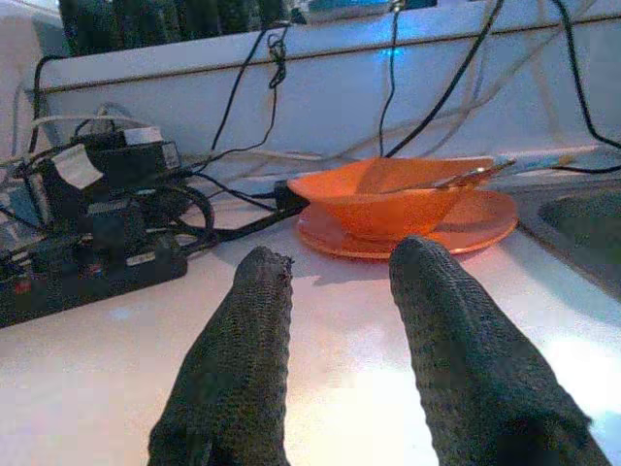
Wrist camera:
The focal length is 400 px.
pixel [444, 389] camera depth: 6.7 centimeters
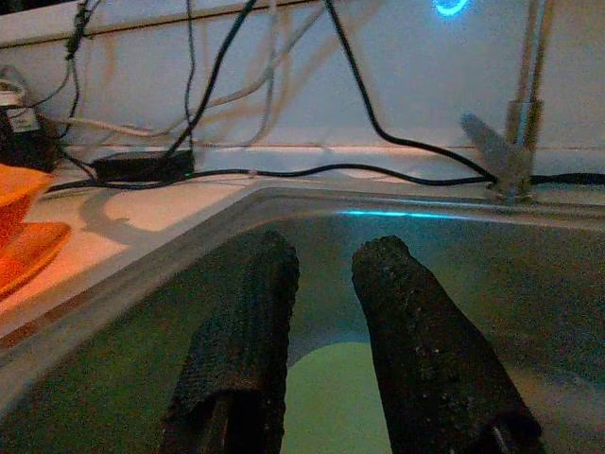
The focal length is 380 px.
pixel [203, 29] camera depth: 44.1 centimeters
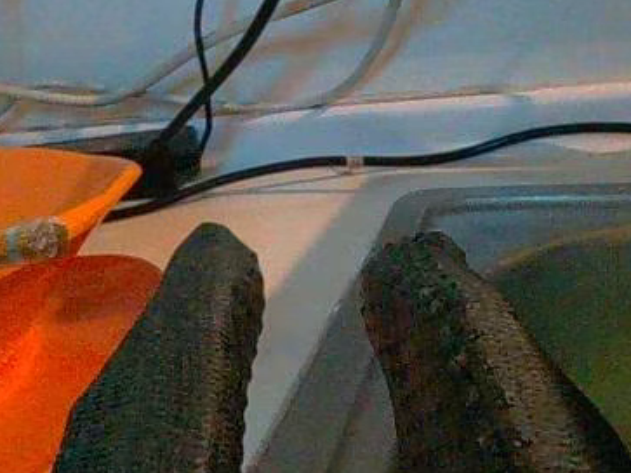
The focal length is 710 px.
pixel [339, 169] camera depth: 41.0 centimeters
